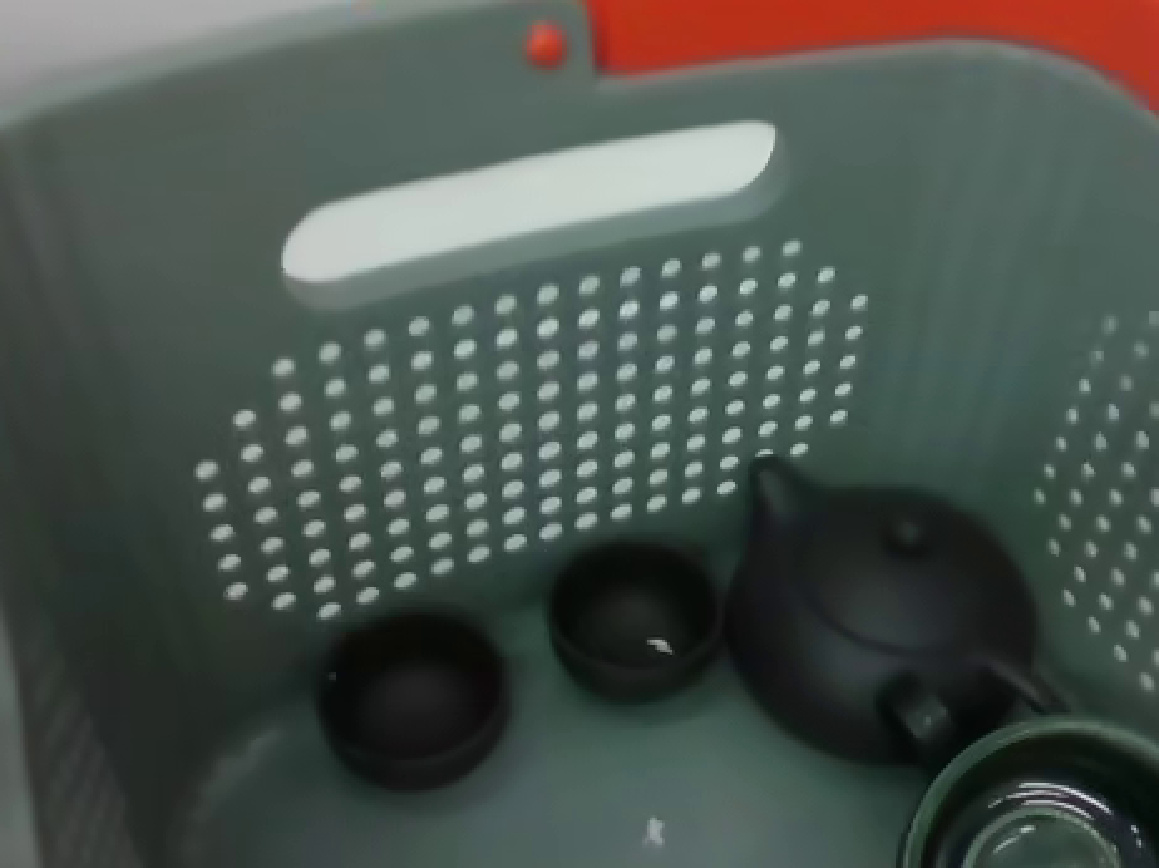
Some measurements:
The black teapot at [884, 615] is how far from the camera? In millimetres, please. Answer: Roughly 369 mm.
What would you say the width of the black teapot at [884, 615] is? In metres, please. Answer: About 0.076 m, judging by the image.
